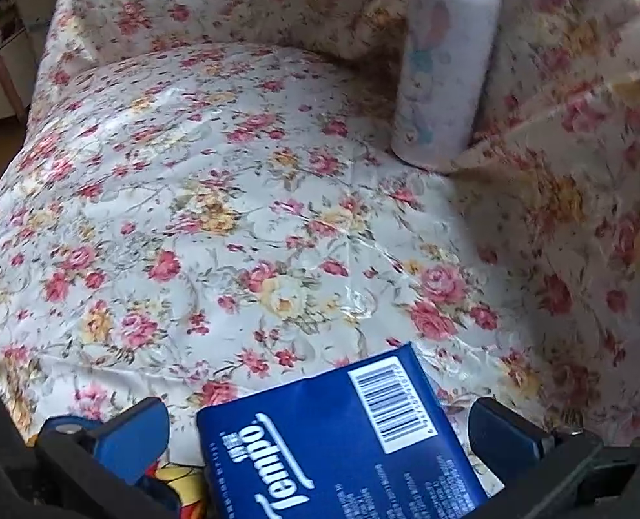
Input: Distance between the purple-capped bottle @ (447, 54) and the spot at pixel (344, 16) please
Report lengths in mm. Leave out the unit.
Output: 288
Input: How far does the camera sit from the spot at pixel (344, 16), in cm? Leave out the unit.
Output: 54.3
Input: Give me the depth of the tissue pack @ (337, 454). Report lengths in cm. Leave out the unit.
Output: 16.9
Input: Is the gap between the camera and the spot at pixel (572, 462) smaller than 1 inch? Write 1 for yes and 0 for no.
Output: 0
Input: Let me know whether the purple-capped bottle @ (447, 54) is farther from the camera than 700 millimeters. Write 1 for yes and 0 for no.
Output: 0
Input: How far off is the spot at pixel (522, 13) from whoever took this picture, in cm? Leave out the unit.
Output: 29.5
